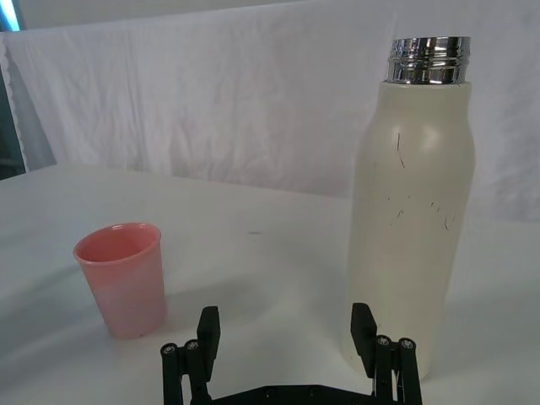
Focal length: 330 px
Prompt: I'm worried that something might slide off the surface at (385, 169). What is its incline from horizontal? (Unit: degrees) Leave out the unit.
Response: 83

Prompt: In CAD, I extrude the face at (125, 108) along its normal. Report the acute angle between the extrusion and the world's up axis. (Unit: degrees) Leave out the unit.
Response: 88

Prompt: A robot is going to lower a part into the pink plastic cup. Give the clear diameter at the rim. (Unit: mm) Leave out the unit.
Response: 61

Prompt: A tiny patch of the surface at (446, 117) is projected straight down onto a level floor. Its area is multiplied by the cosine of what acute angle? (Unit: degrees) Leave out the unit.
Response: 75

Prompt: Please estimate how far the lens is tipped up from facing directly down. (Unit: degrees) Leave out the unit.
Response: 67

